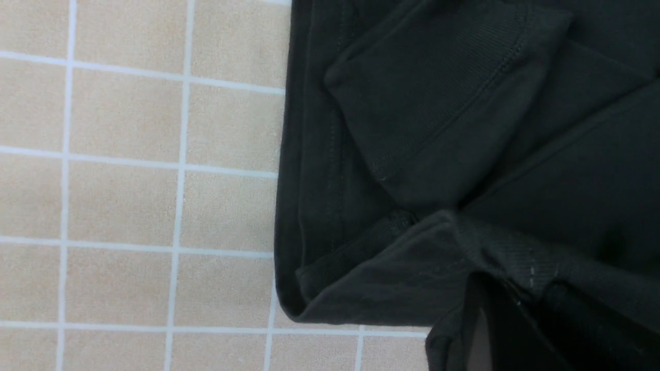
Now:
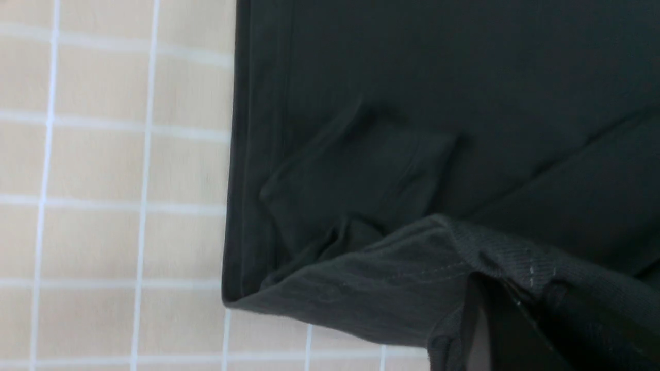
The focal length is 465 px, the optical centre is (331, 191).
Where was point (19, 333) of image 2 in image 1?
[47, 218]
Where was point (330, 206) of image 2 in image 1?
[406, 95]
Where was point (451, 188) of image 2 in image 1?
[552, 82]
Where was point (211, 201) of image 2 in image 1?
[265, 80]
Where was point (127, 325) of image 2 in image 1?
[168, 218]
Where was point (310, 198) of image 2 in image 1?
[383, 82]
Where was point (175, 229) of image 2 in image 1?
[223, 111]
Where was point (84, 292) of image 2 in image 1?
[120, 177]
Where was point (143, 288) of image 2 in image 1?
[186, 178]
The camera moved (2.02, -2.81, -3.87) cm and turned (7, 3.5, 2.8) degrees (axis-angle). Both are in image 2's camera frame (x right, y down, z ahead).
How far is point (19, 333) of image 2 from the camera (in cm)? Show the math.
Match in image 1: (47, 218)
Lens distortion: small
Without the rotation = (47, 218) rotated by (-7, -3.5, -2.8) degrees = (4, 294)
Shift in y = 294 − 333 = -39 px
Pixels from centre = 294 − 191 = 103 px
Depth = (focal length × move down − pixels from centre × move ahead) / shift = (465 × (-2.81) − 103 × (-3.87)) / (-39) = (-1306.65 − (-398.61)) / (-39) = -908.04 / (-39) = 23.3 cm
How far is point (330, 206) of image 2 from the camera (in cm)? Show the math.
Match in image 1: (406, 95)
Lens distortion: small
Without the rotation = (406, 95) rotated by (-7, -3.5, -2.8) degrees = (373, 151)
Shift in y = 151 − 206 = -55 px
Pixels from centre = 151 − 191 = -40 px
Depth = (focal length × move down − pixels from centre × move ahead) / shift = (465 × (-2.81) − (-40) × (-3.87)) / (-55) = (-1306.65 − 154.8) / (-55) = -1461.45 / (-55) = 26.6 cm
